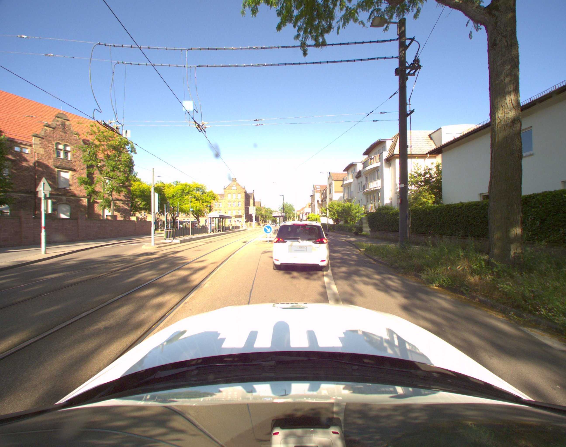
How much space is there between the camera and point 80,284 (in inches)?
229

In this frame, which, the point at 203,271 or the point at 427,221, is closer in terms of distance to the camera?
the point at 203,271

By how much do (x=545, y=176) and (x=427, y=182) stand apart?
8.54 metres

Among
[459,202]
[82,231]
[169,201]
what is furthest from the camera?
[169,201]

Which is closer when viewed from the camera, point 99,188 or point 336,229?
point 336,229

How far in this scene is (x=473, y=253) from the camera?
535 centimetres

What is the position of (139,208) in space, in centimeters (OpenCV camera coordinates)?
(-4075, -381, 5871)

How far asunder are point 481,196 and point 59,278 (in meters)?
24.8

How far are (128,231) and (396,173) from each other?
112 feet

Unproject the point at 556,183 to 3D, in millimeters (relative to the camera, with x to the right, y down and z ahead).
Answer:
(12703, -1804, 9997)

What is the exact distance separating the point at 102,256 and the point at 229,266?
8210mm

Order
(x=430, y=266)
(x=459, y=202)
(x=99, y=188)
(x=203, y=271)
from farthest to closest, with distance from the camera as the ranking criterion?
(x=99, y=188) → (x=459, y=202) → (x=203, y=271) → (x=430, y=266)

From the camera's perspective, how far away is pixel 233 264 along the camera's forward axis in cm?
814

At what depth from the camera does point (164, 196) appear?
51.4 meters

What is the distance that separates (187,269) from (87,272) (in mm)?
3510

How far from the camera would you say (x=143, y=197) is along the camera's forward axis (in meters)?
54.1

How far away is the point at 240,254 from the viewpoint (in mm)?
10796

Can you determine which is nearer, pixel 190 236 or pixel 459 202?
pixel 459 202

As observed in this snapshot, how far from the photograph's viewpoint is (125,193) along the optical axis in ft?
107

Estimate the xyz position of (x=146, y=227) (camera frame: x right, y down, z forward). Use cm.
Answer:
(-2183, 85, 3296)

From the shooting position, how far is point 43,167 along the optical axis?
94.8 ft

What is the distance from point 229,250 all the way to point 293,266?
6.95 meters

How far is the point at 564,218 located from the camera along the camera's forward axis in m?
5.96
